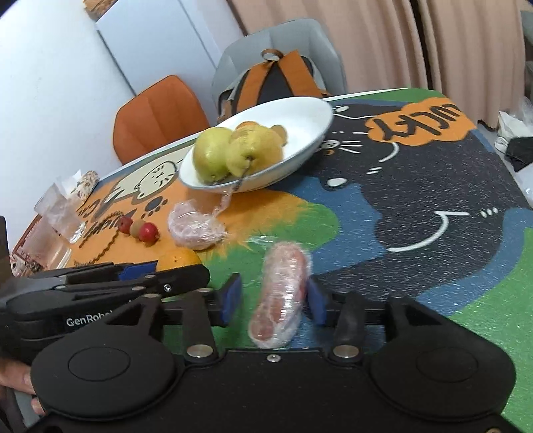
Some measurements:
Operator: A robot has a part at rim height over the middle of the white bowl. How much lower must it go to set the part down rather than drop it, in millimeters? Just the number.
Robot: 34
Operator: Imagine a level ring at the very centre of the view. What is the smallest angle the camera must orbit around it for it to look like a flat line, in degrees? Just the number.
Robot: 40
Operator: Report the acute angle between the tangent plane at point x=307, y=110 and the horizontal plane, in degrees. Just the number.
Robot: 41
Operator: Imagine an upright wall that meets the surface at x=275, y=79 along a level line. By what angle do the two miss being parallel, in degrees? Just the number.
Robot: 56
